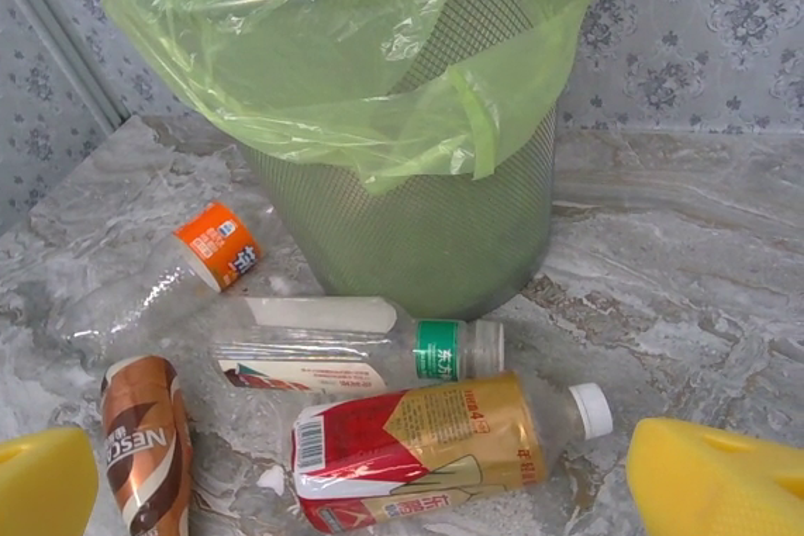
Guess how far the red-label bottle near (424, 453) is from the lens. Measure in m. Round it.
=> 0.30 m.
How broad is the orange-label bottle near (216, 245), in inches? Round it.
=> 2 in.
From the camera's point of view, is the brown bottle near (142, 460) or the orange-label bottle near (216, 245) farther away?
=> The orange-label bottle.
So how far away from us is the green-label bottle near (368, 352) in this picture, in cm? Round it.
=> 36 cm.
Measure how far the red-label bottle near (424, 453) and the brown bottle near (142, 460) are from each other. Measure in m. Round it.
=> 0.18 m.
